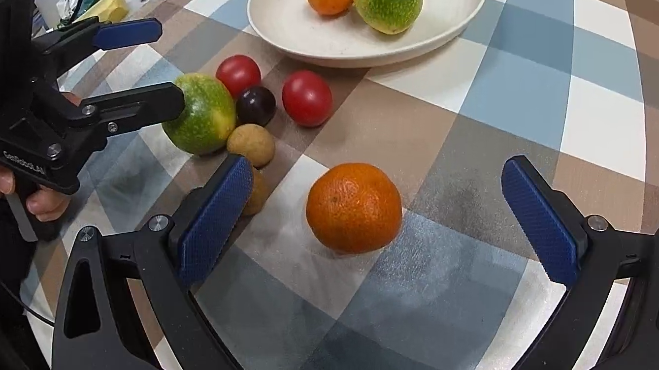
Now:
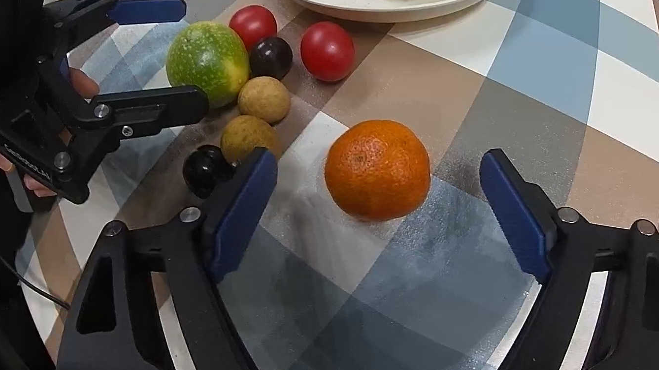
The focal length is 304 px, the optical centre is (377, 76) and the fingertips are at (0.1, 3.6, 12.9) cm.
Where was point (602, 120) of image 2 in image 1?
[575, 146]
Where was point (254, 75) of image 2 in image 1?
[240, 123]
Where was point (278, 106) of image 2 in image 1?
[263, 151]
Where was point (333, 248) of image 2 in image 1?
[317, 278]
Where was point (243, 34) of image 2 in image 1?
[228, 84]
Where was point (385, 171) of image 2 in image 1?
[357, 210]
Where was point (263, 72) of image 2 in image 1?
[248, 119]
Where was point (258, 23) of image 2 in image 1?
[243, 72]
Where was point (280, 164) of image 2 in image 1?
[267, 204]
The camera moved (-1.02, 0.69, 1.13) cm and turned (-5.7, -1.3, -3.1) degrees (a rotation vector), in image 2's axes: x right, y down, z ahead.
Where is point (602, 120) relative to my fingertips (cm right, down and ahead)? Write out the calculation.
Same point in image 1: (575, 146)
Lens distortion: too large to triangulate
Estimated depth ~ 13.5 cm
Right of the camera ~ 12.7 cm
Down from the camera ~ 2.5 cm
Offset = (right, down, depth) - fingertips = (12.7, 2.5, 13.5) - (0.1, 3.6, 12.9) = (12.6, -1.1, 0.6) cm
Would closing now pinch that exact spot? no
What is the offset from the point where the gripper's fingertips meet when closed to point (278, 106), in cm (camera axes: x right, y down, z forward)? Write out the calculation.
Same point in image 1: (263, 151)
Lens distortion: small
With the camera's turn undone = (263, 151) rotated by (5.7, 1.3, 3.1) degrees = (270, 113)
Parallax in x = 270 - 278 = -8 px, too small to triangulate
Estimated depth ~ 14.0 cm
Right of the camera ~ -4.8 cm
Down from the camera ~ 1.4 cm
Offset = (right, down, depth) - fingertips = (-4.8, 1.4, 14.0) - (0.1, 3.6, 12.9) = (-4.9, -2.2, 1.1) cm
Would closing now pinch that exact spot? no
